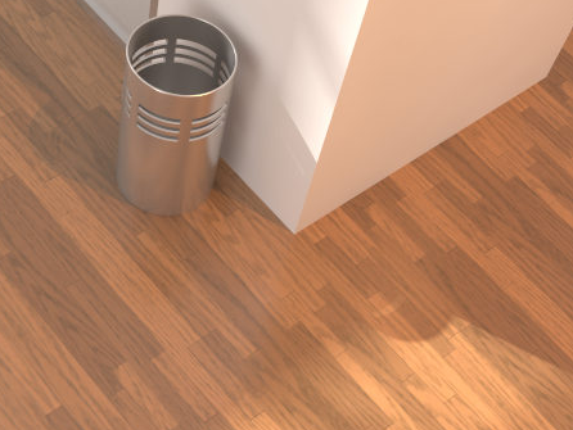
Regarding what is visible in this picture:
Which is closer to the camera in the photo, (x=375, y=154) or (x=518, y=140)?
(x=375, y=154)

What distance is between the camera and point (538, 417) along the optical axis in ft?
8.81

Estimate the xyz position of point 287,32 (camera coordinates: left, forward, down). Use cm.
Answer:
(0, 248, -39)

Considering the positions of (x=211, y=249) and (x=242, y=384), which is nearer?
(x=242, y=384)

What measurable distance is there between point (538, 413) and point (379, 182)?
738mm

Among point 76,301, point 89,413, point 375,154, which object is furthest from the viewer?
point 375,154

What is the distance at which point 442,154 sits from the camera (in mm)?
3113

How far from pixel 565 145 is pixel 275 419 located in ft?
4.04

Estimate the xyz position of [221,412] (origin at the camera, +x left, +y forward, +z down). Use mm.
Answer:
(146, 2551, 446)

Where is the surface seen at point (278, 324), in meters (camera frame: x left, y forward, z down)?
(0.02, 2.71, 0.26)

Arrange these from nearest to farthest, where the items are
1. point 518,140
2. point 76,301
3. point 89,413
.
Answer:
1. point 89,413
2. point 76,301
3. point 518,140

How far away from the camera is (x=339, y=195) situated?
2894 mm

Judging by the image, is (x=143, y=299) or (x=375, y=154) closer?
(x=143, y=299)

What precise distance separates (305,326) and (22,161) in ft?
2.69

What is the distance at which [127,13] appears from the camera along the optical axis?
3037 mm

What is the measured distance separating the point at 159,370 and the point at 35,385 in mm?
278

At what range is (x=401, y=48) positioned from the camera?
8.18 feet

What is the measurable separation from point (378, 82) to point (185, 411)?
2.79 ft

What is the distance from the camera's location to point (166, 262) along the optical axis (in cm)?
276

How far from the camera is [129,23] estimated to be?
306 cm

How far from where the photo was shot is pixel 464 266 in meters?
2.91

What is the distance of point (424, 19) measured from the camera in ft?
8.10

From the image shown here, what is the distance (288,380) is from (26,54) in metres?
1.15
